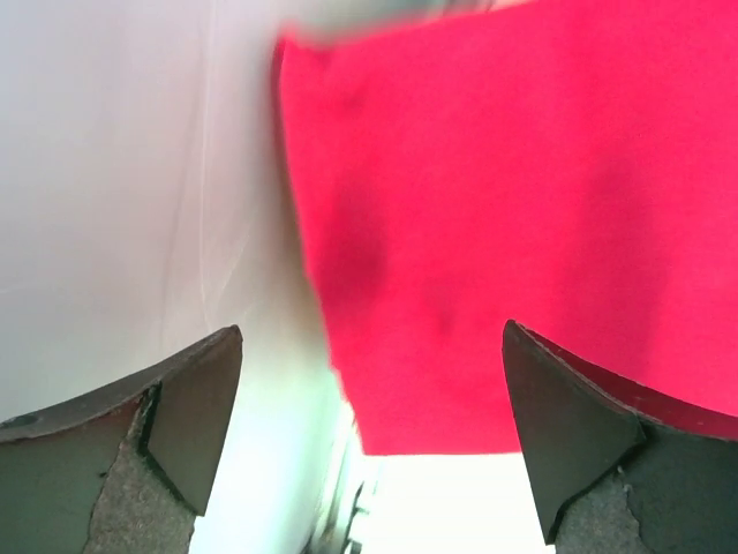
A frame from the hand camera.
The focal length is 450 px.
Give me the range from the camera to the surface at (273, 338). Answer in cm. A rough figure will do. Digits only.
24
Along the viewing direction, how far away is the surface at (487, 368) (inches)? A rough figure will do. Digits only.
9
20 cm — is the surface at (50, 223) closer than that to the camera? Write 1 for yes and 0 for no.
1
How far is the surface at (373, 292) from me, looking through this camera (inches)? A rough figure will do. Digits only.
9
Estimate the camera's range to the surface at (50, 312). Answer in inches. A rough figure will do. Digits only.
4
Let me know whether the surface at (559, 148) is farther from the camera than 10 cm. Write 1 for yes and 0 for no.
1
